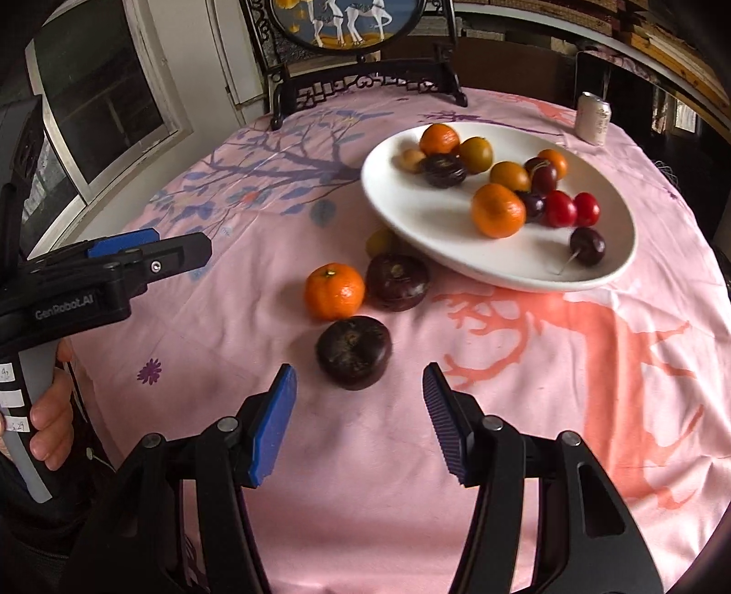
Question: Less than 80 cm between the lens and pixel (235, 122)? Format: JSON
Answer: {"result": false}

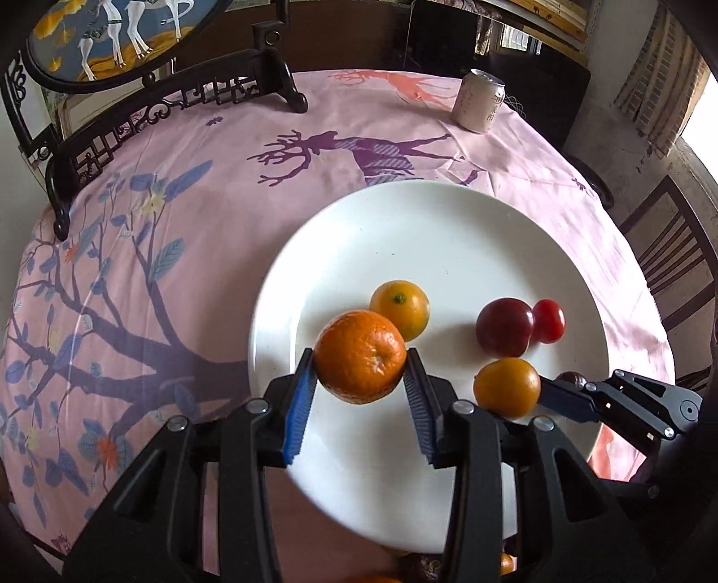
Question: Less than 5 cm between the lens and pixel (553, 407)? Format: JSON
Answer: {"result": false}

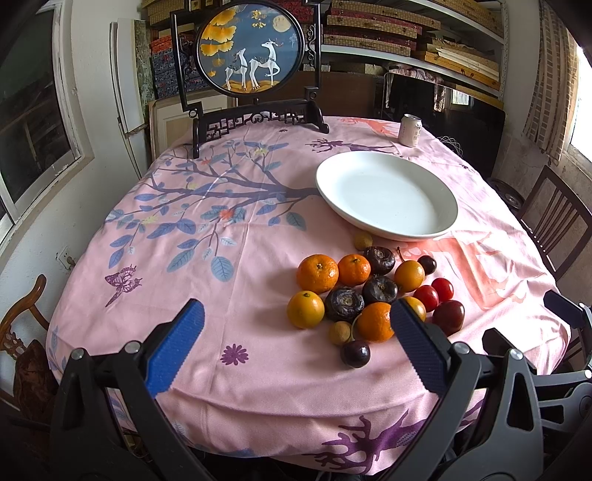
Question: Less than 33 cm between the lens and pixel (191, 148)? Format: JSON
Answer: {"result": false}

